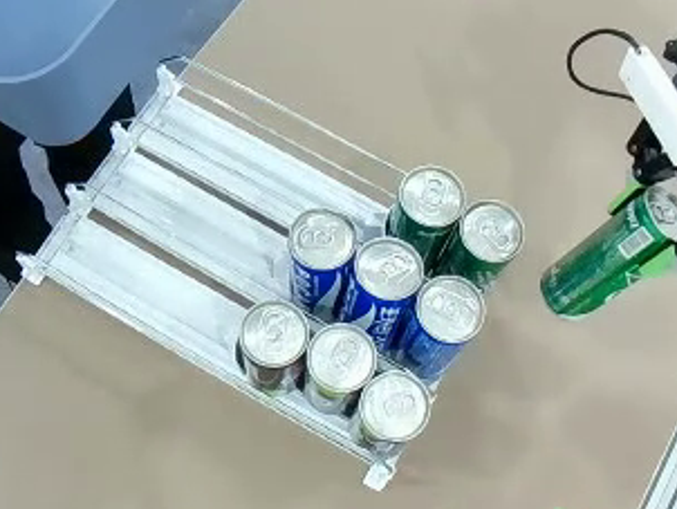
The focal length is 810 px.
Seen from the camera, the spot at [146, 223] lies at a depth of 72.6 centimetres.
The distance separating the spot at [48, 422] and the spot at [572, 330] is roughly 47.9 centimetres.
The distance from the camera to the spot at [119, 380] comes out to 67.8 centimetres.
